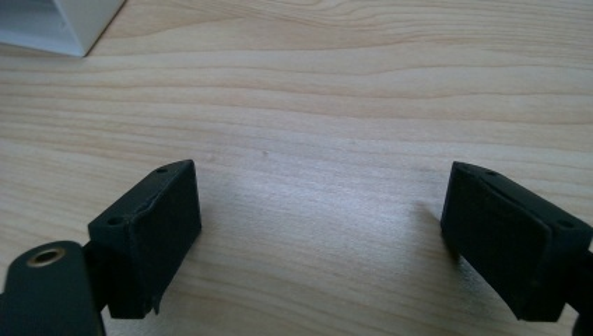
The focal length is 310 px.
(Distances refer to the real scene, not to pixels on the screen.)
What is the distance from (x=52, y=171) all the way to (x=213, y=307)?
78mm

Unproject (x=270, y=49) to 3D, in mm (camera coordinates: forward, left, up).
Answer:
(137, 11, 53)

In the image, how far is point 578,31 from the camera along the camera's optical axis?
0.145 m

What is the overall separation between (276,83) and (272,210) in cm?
5.6

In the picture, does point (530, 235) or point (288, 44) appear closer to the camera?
point (530, 235)

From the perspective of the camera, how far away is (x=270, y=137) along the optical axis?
4.57 inches

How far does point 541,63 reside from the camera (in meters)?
0.135

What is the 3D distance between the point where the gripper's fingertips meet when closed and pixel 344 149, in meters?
0.017

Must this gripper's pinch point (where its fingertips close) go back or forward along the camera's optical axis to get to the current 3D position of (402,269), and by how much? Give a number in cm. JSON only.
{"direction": "back", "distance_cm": 1.8}

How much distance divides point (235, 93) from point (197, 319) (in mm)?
84

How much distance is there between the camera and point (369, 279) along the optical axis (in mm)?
93

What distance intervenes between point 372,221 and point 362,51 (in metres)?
0.079

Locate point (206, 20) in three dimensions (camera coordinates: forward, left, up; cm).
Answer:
(14.6, 4.3, 7.1)

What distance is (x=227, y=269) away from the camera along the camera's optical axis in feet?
0.310

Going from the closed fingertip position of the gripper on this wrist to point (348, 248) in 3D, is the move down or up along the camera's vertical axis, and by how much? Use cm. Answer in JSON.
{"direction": "down", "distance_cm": 1.9}

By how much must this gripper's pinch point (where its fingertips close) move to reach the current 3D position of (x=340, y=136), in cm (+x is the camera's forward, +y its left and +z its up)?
(0.4, -0.8, 1.9)

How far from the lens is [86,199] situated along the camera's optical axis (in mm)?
104

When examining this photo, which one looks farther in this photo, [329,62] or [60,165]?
[329,62]

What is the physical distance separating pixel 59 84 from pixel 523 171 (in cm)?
18.8

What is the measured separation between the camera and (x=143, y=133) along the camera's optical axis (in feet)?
0.383

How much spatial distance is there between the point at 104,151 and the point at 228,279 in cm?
6.8

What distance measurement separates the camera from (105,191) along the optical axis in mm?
106

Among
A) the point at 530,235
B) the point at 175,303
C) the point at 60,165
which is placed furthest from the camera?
the point at 60,165

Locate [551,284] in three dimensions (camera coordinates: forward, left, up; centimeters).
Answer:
(6.1, -5.1, -2.4)

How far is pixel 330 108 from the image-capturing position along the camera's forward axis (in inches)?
4.82

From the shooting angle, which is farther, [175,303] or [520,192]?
[175,303]

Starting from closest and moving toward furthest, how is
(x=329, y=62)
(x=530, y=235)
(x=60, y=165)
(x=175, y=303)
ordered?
1. (x=530, y=235)
2. (x=175, y=303)
3. (x=60, y=165)
4. (x=329, y=62)
